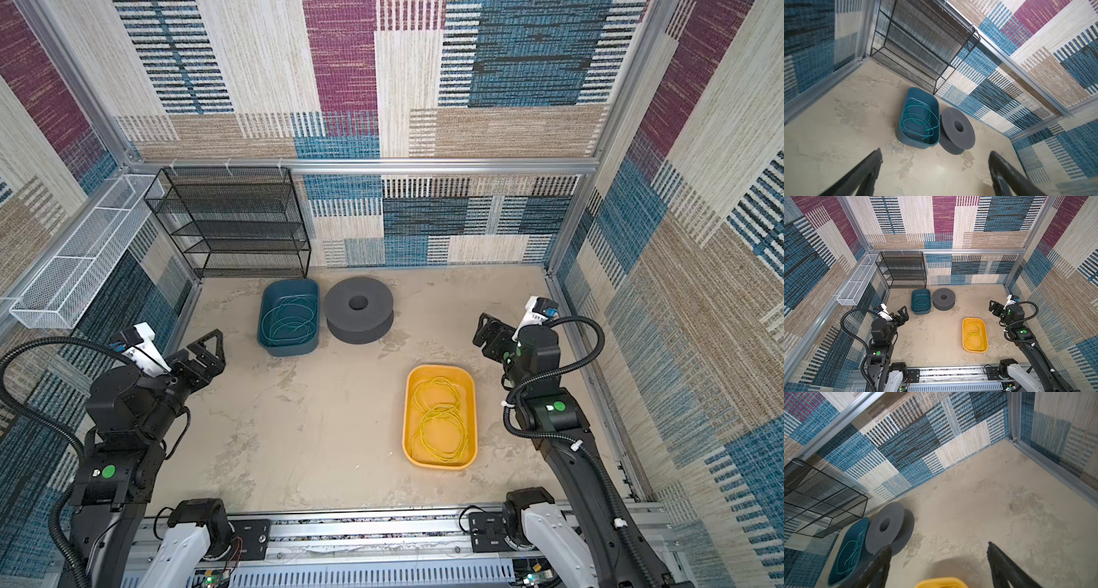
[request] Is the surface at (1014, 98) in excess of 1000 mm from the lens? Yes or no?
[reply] No.
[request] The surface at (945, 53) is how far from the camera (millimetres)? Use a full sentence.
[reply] The estimated depth of the surface at (945, 53) from the camera is 566 mm.
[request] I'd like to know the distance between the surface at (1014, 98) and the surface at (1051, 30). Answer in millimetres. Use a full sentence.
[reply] Going straight from the surface at (1014, 98) to the surface at (1051, 30) covers 361 mm.
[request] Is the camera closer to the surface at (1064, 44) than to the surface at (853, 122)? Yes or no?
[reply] No.
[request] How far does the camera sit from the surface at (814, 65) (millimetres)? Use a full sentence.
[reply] The surface at (814, 65) sits 361 mm from the camera.
